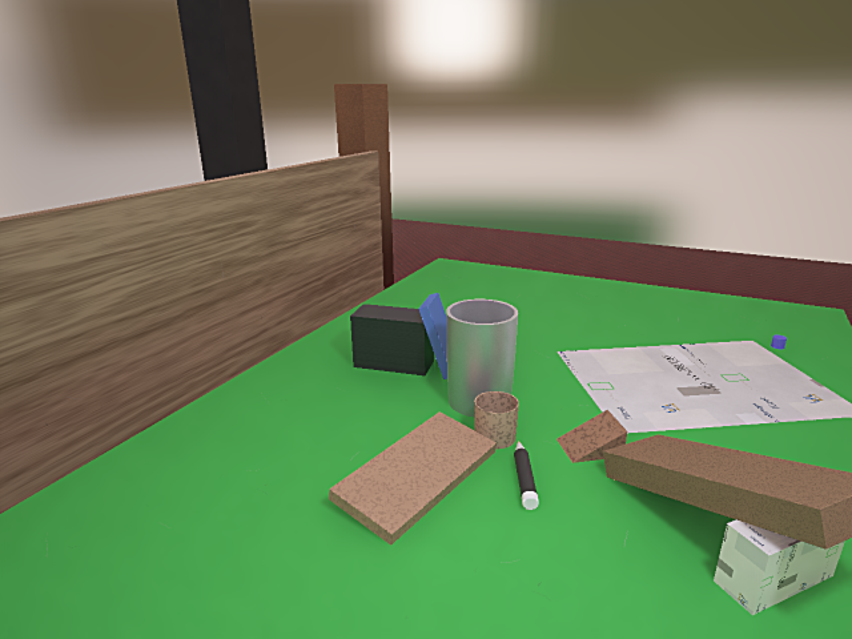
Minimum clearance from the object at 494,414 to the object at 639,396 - 11 cm
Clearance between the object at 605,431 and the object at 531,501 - 4 cm
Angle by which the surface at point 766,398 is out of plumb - 90°
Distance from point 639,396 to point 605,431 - 14 cm
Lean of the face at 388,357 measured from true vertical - 0°
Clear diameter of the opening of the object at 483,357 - 7 cm
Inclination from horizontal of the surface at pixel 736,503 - 90°
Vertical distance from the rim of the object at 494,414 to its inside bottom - 4 cm
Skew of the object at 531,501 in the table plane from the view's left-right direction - 88°
